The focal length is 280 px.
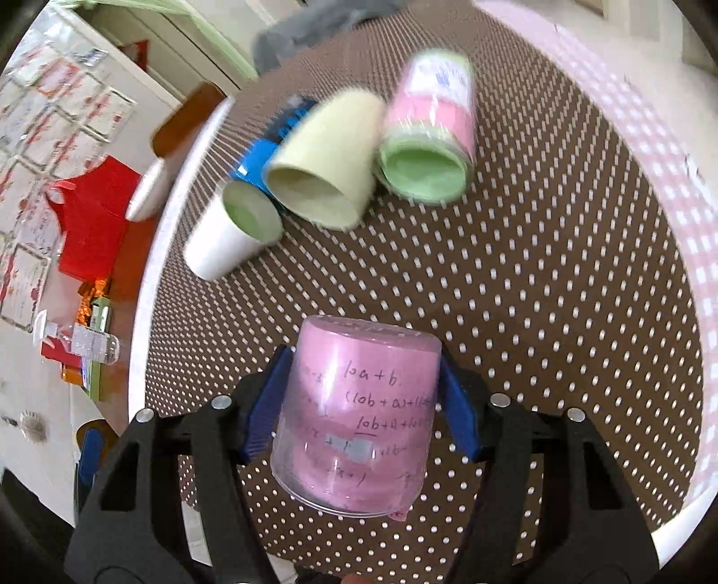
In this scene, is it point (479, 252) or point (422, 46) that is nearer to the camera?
point (479, 252)

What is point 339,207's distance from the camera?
21.9cm

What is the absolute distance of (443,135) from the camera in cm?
13.7

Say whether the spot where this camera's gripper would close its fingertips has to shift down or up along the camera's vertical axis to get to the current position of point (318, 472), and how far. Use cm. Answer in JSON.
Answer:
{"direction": "down", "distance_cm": 2.8}

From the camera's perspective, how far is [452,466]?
4.99 inches

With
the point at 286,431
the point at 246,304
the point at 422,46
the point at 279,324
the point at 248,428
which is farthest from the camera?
the point at 422,46

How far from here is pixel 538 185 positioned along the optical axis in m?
0.159

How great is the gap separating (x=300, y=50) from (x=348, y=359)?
0.871 m

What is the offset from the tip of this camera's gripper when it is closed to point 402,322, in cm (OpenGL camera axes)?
(2.6, 0.8, -4.4)

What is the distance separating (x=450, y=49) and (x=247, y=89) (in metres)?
0.497

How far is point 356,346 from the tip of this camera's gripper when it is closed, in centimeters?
4.4

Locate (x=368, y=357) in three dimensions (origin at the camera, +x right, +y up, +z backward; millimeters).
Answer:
(3, -25, -86)

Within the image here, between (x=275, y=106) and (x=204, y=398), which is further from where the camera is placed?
(x=275, y=106)

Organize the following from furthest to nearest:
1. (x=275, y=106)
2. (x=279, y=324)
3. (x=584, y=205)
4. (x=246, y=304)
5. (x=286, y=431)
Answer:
(x=275, y=106) > (x=246, y=304) > (x=279, y=324) > (x=584, y=205) > (x=286, y=431)

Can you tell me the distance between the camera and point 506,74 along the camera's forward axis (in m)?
0.202

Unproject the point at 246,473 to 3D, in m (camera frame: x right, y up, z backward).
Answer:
(-0.097, -0.166, -0.178)

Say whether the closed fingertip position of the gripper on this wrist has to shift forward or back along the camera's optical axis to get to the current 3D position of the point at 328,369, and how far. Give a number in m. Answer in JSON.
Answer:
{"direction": "back", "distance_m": 0.040}

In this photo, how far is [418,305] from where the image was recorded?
0.564 ft

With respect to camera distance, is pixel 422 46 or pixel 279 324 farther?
pixel 422 46

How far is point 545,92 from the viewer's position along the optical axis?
0.573 feet

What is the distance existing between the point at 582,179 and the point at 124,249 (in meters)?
0.925

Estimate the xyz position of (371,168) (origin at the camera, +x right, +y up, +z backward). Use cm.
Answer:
(0.8, 7.4, -17.6)

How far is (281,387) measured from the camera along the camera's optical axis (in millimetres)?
97

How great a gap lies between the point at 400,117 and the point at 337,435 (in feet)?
0.552

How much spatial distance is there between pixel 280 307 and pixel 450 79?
22.0 cm

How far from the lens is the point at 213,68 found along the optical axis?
1491 millimetres

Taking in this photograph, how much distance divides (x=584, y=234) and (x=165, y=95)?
5.683 ft
